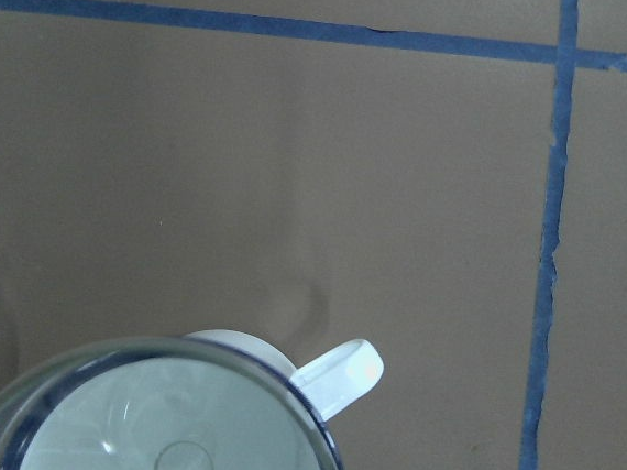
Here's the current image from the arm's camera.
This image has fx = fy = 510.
* **measured depth of point column 127, row 50:** 26 cm.
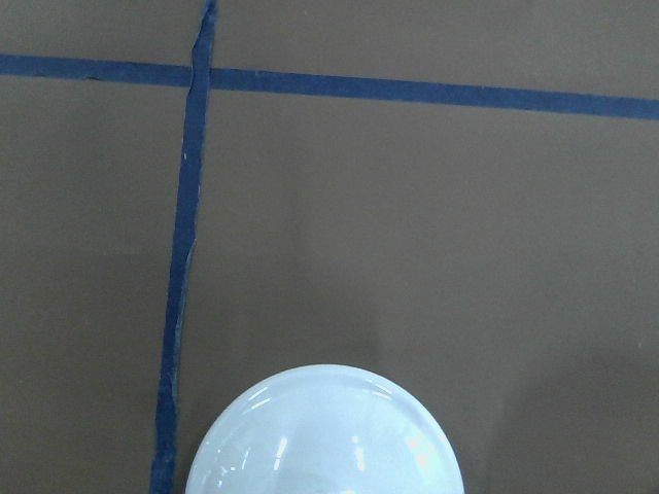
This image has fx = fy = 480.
* **measured depth of point column 638, row 336:** 21 cm.
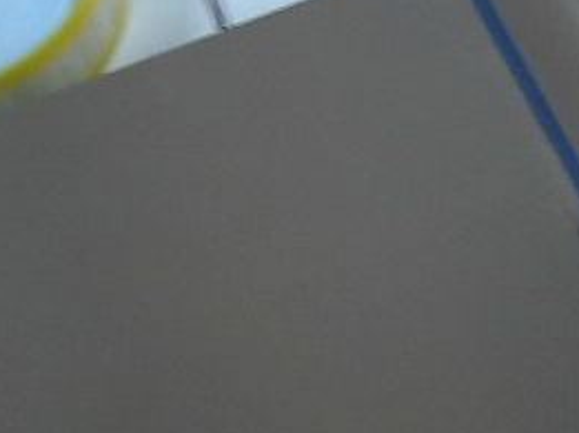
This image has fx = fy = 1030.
* **measured depth of point column 333, row 185:** 57 cm.
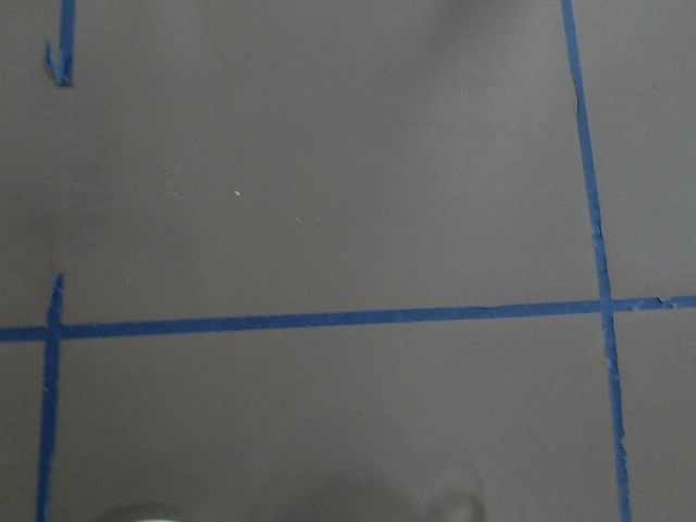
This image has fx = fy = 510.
* **measured depth of point column 334, row 128:** 36 cm.
